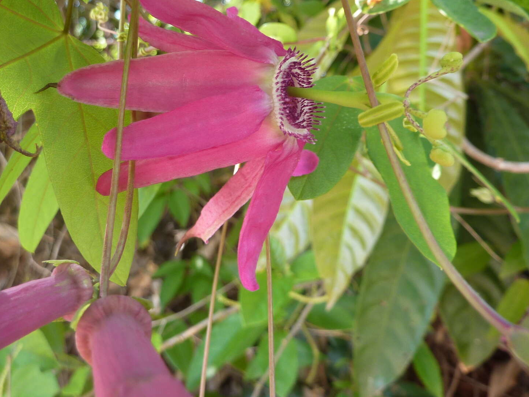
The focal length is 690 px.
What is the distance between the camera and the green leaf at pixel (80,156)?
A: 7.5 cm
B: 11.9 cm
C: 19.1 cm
C
